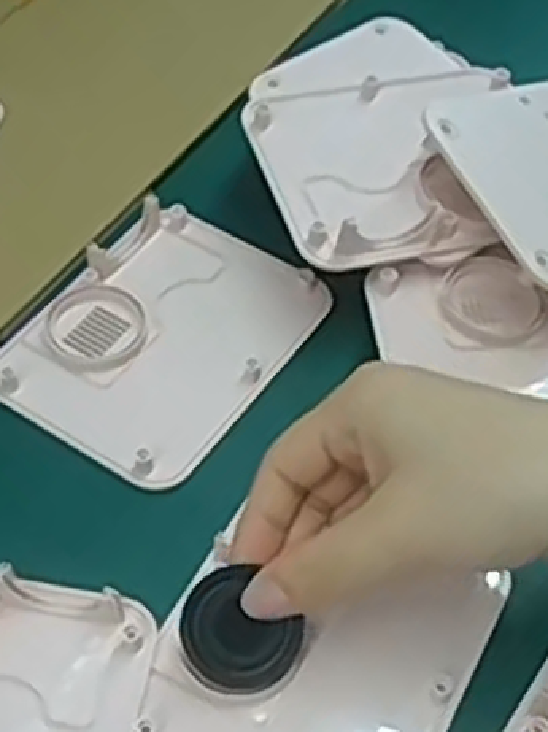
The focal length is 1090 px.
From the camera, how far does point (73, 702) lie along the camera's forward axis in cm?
34.6

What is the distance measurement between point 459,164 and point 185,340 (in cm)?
12.8

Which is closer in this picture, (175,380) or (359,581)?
(359,581)

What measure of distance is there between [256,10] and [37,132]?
0.148 metres

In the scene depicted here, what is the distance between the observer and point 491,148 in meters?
0.434

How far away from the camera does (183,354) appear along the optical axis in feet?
1.442

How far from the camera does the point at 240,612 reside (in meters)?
0.343

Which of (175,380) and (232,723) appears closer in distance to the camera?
(232,723)

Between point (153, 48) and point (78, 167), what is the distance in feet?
0.333

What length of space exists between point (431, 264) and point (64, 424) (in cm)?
15.9

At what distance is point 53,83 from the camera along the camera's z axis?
551mm

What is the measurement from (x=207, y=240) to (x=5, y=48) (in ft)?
0.580

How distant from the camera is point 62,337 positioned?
44.3 centimetres

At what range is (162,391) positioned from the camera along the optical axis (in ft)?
1.402

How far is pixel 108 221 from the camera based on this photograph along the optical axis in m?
0.476

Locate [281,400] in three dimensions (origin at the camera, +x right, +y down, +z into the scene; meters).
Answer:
(0.003, 0.014, 0.422)

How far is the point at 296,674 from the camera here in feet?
1.175

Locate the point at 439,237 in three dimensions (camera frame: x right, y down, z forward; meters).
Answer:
(0.065, -0.050, 0.434)

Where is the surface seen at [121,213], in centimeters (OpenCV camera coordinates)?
(-6.7, -6.6, 47.6)

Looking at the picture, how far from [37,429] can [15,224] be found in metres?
0.112
